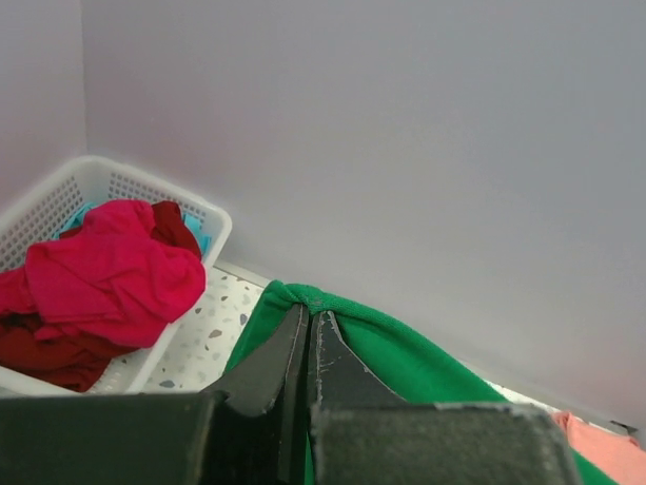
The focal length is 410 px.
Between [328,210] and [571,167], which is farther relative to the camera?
[328,210]

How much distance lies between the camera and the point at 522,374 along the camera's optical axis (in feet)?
2.64

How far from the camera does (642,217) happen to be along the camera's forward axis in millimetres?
513

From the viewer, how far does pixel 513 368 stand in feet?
2.61

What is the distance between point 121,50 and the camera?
52.7 cm

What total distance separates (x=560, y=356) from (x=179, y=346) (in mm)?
669

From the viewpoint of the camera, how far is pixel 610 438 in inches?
29.67

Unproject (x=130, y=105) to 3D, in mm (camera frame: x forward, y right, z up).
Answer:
(584, -272, 192)

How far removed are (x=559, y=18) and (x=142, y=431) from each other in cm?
49.1

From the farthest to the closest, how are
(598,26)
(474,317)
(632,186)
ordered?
1. (474,317)
2. (632,186)
3. (598,26)

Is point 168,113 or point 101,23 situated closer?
point 101,23

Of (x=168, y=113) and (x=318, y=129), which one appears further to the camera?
(x=168, y=113)

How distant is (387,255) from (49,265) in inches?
18.69

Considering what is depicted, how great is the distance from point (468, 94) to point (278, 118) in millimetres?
237

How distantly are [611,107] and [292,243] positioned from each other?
472mm

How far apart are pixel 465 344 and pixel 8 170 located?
0.77m

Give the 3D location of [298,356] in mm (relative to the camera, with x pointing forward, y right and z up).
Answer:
(96, -6, -27)

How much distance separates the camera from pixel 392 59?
0.46 m

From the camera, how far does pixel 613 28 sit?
38.5cm

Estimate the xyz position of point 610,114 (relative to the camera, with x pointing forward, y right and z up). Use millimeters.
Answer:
(438, 315, 140)

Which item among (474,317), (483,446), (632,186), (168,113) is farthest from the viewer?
(474,317)

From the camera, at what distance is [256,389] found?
0.08m

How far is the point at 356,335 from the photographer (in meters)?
0.14
